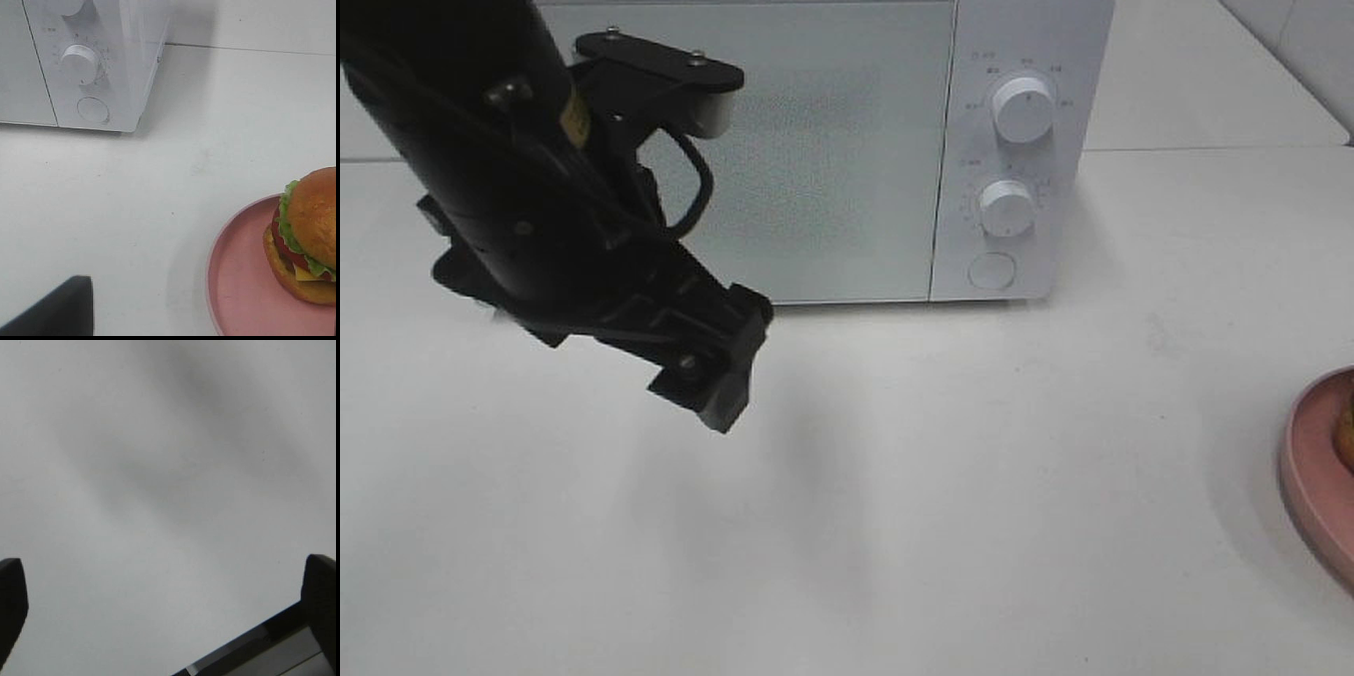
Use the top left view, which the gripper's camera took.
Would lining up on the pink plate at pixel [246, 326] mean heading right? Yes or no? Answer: Yes.
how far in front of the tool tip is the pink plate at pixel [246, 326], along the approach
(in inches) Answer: 8.0 inches.
